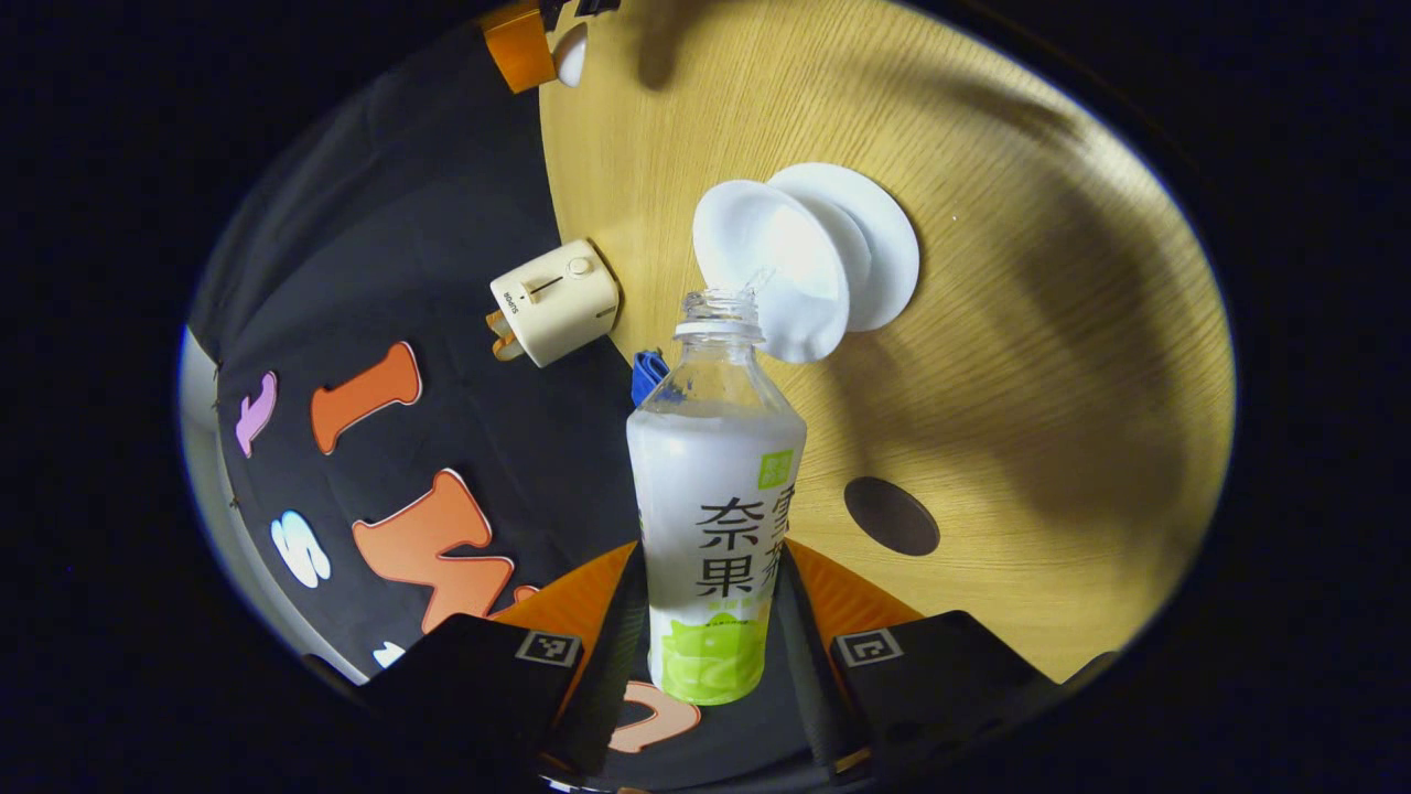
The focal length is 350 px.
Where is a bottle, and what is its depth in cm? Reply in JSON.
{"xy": [712, 426], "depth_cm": 9.9}
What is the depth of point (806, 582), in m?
0.104
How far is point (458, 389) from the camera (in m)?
0.521
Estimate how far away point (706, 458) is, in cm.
9.8
